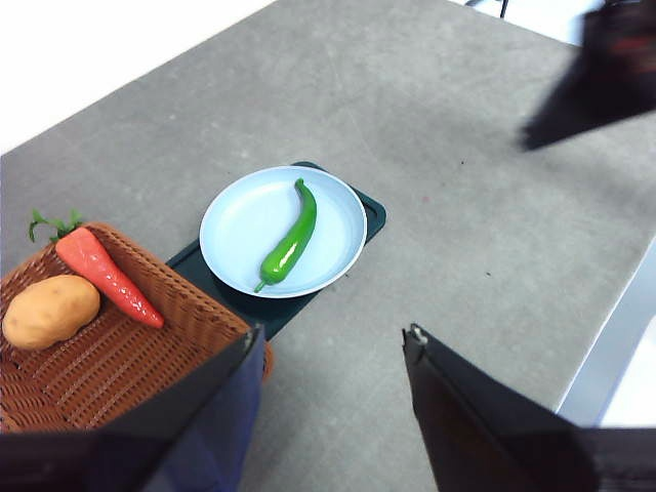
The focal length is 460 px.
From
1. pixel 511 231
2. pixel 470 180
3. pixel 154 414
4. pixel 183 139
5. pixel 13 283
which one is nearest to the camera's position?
pixel 154 414

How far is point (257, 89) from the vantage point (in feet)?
2.479

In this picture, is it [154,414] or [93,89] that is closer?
[154,414]

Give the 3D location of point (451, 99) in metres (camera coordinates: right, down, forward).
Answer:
(0.181, -0.230, 0.730)

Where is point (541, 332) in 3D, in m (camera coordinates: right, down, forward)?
(0.219, 0.092, 0.498)

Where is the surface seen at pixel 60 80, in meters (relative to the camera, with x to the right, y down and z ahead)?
(-0.404, -0.245, 0.687)

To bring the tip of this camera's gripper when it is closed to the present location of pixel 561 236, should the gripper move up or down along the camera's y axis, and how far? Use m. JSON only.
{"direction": "up", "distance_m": 0.040}

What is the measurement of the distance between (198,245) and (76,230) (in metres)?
0.131

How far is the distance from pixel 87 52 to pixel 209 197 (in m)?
0.309

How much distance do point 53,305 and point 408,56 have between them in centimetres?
65.2

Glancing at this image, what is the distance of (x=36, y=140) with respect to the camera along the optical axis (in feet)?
2.283

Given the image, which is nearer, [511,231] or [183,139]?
[511,231]

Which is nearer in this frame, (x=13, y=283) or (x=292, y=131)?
(x=13, y=283)

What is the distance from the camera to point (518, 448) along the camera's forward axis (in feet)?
0.230

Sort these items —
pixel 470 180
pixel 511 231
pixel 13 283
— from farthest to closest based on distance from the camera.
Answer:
pixel 470 180 → pixel 511 231 → pixel 13 283

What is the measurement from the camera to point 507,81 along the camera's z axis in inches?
29.69

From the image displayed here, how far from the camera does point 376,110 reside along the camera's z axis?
0.720 m

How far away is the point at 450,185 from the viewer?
62.5 cm

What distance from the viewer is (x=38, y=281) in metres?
0.493

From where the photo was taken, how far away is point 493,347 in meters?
0.488

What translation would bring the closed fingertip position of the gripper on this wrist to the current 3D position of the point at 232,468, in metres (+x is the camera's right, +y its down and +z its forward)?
(-0.023, 0.022, -0.029)

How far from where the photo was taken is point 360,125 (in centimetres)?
70.0

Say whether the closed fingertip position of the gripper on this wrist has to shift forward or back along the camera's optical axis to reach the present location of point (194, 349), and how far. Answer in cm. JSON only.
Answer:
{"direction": "forward", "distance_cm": 34.7}

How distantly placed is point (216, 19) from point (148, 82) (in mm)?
178

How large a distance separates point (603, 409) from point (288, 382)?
0.308 m

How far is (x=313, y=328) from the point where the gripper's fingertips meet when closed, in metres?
0.377
